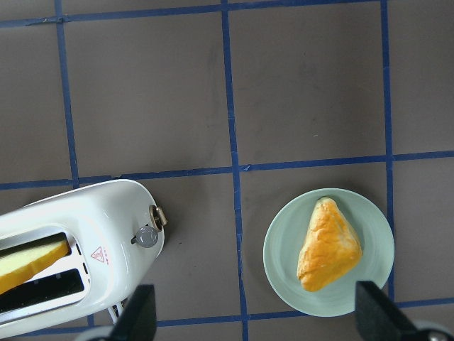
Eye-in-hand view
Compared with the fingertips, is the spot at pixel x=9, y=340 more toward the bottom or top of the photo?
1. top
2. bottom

2. bottom

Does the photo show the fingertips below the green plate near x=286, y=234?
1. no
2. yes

2. yes

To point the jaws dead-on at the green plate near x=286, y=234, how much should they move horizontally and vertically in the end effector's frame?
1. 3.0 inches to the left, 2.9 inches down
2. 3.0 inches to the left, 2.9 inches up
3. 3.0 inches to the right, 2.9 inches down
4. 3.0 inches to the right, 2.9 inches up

3. 3.0 inches to the right, 2.9 inches down

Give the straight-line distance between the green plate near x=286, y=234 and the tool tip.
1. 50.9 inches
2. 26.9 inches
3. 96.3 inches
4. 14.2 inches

4. 14.2 inches

